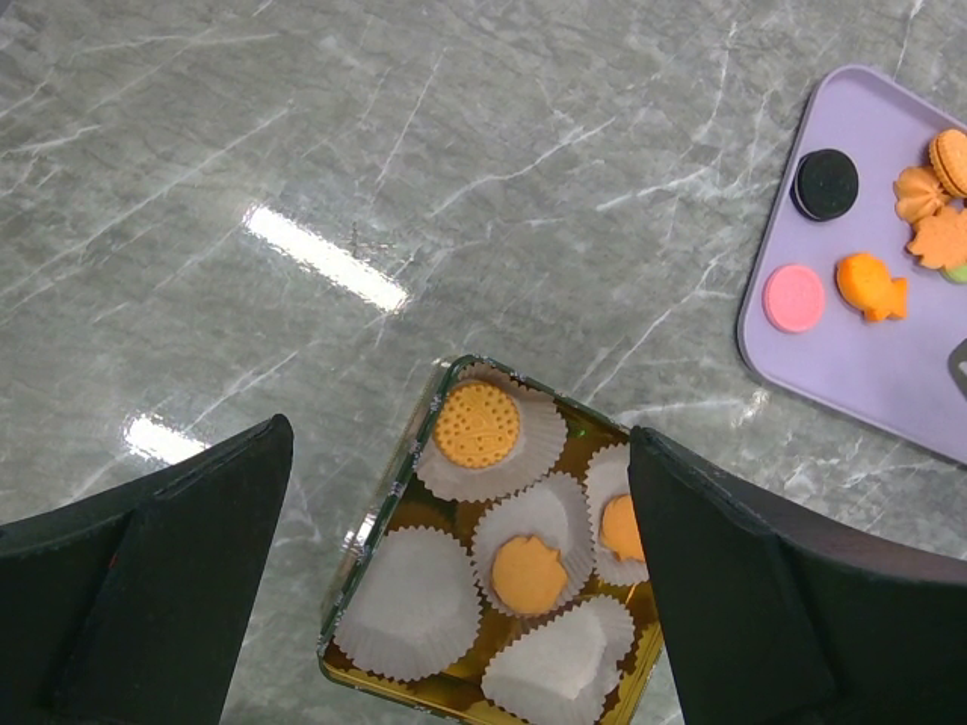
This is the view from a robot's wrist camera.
### Would turning the camera right swing it away from or toward the pink disc?
A. toward B. away from
A. toward

### If you stood in front of the camera looking at it, would the pink disc be on your right?
A. no B. yes
A. no

### If a spotlight crossed the photo starting at the left edge, would it light the purple tray at (881, 373) after or before lighting the centre?
A. before B. after
B. after

